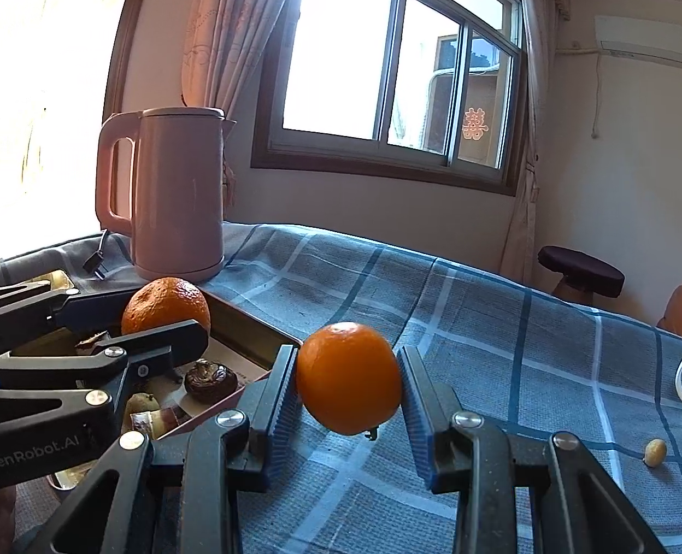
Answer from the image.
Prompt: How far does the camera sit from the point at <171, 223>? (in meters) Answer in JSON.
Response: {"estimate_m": 0.392}

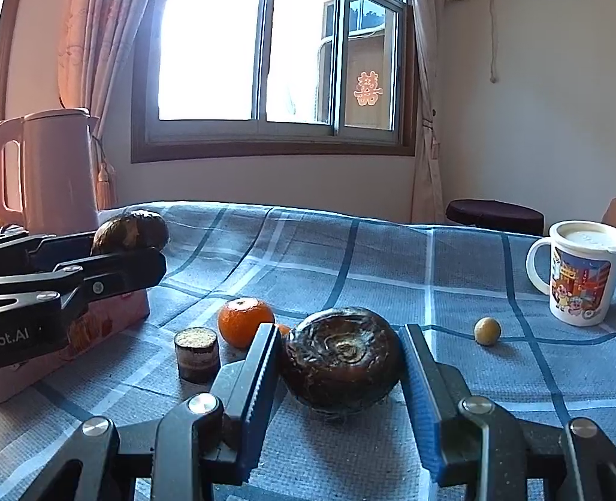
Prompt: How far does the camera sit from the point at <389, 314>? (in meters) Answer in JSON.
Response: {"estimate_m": 0.361}

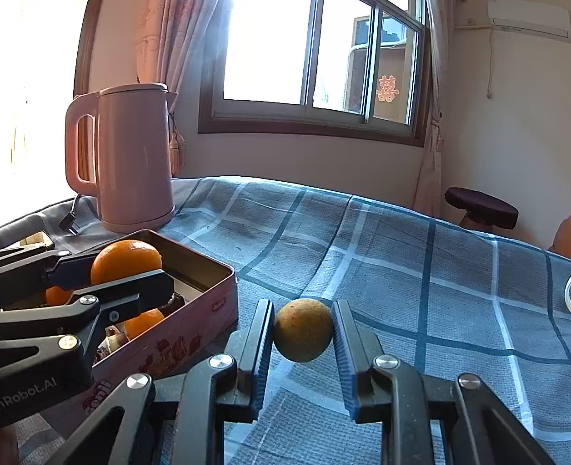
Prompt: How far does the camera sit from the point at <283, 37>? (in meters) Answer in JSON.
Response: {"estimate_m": 1.220}

